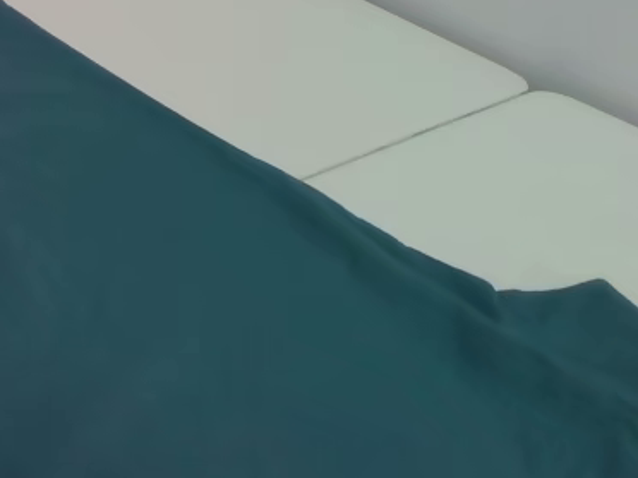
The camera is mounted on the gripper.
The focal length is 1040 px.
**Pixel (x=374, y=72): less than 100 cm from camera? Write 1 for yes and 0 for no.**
1

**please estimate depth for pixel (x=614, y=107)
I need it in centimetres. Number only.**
79.2

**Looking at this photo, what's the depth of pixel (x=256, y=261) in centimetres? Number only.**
51.6

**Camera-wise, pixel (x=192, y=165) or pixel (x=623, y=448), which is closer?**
pixel (x=623, y=448)

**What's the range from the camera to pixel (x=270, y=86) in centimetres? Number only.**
70.2

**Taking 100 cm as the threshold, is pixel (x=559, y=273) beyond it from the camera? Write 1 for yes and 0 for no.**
0

